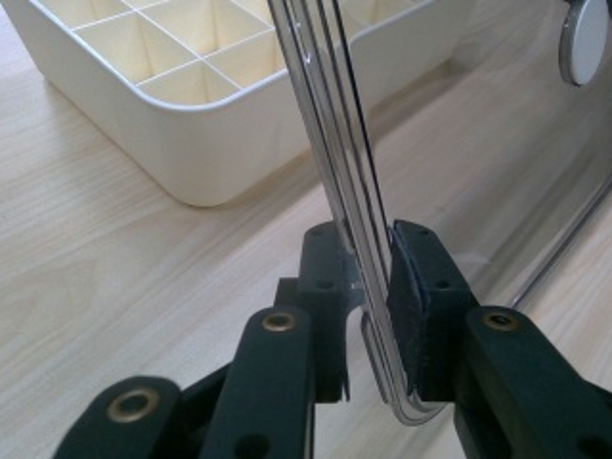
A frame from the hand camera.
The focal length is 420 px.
the point at x=138, y=96 ↔ the tray at x=159, y=87 distance - 6 centimeters
the point at x=138, y=96 minus the point at x=536, y=337 depth - 11 centimeters
range the point at x=6, y=373 to the point at x=173, y=85 - 16 centimeters
point-to-point distance the point at x=536, y=337–the point at x=354, y=205 - 4 centimeters
